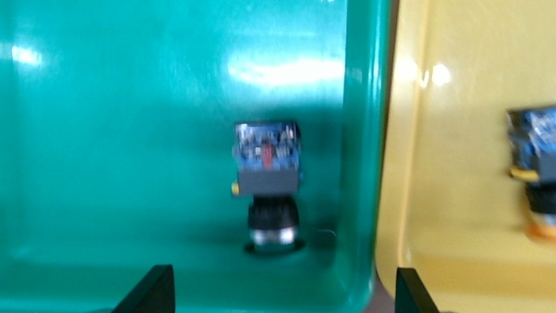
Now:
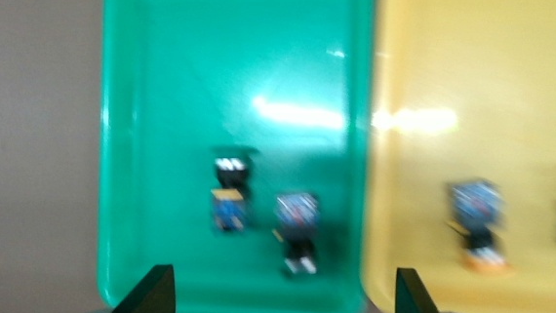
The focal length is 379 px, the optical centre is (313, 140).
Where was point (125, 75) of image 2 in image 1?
out of view
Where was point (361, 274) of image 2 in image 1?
[371, 251]
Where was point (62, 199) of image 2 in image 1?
out of view
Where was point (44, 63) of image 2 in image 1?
out of view
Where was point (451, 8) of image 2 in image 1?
out of view
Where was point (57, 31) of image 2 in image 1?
out of view
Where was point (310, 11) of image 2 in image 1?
out of view
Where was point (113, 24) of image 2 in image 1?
out of view
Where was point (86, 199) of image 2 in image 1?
out of view
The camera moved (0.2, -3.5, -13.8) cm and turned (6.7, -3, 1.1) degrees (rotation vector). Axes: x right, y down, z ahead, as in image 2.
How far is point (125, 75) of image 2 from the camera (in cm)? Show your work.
In image 1: out of view, so can't triangulate
Depth ≈ 36.7 cm
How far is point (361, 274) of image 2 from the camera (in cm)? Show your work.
In image 1: (371, 251)
Lens distortion: small
Corrected for the turn = (371, 251) rotated by (-6.7, 3, -1.1) degrees = (397, 301)
Parallax in x = 397 - 361 = 36 px
Pixels from centre = 397 - 313 = 84 px
Depth = (focal length · move right - pixels from centre · move ahead) / parallax = (379 · 0.2 - 84 · (-13.8)) / 36 = (75.8 - (-1159.2)) / 36 = 1235 / 36 = 34.3 cm
